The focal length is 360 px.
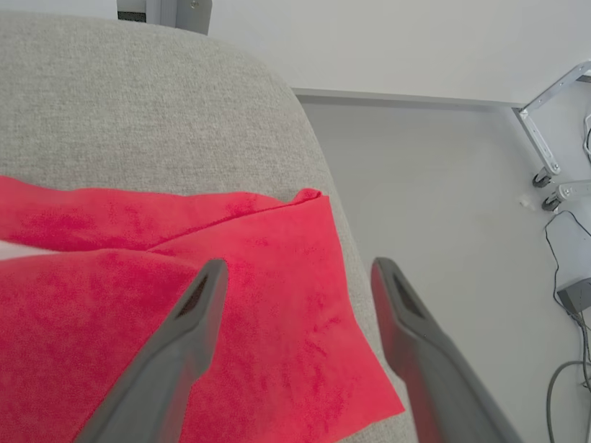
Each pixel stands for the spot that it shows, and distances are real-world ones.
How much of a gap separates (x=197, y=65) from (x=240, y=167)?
0.086 m

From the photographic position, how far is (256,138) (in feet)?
0.790

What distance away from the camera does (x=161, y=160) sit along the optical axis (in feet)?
0.788

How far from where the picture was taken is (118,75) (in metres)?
0.238

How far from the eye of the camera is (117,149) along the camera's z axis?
0.767 ft

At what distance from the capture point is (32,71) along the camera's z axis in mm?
223

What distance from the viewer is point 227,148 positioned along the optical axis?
24.2 cm

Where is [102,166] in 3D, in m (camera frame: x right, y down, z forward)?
(-0.124, -0.035, 0.225)

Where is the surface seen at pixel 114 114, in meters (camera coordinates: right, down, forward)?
(-0.126, -0.074, 0.241)

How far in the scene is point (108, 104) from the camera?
23.9 cm

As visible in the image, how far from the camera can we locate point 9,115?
21.9 cm

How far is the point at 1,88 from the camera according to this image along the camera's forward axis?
8.88 inches

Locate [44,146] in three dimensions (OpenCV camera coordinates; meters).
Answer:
(-0.159, -0.047, 0.218)

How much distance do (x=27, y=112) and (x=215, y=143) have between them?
124 millimetres
